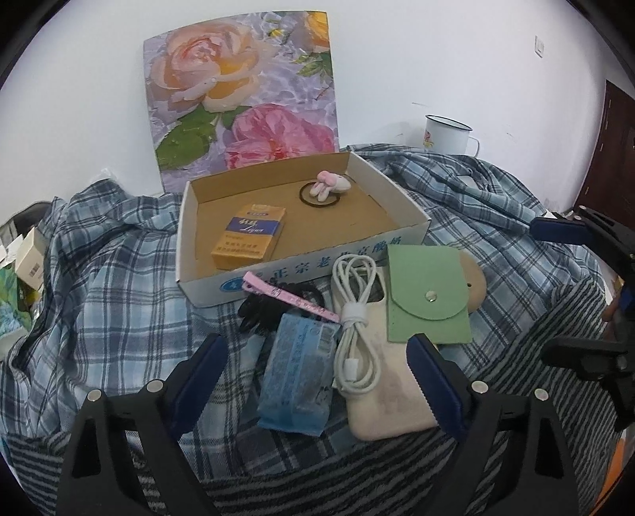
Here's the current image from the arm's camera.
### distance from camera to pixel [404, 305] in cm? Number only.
17.9

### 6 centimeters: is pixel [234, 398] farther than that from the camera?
Yes.

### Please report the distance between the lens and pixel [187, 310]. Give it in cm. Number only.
20.1

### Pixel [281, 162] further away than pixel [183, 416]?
Yes.

